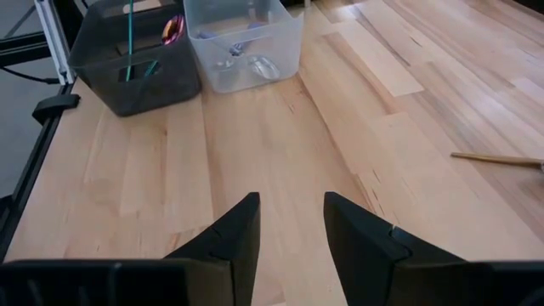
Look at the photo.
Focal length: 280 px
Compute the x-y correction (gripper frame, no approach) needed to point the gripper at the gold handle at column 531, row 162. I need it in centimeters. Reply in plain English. The in-plane displacement from the gripper axis to the gold handle at column 531, row 162 amounts to 23.8 cm right and 4.3 cm down.
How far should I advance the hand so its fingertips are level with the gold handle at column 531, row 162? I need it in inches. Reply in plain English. In the gripper's forward direction, the gap from the tips to the gold handle at column 531, row 162 measures 5.7 in.
